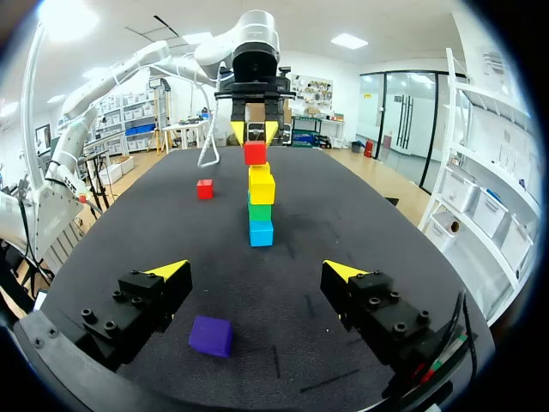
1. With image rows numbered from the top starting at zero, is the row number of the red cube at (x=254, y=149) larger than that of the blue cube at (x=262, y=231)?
No.
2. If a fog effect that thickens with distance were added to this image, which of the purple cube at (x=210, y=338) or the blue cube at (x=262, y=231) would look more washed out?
The blue cube.
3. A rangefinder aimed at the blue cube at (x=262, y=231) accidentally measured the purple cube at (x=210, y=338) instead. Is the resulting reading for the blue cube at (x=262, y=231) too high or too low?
Too low.
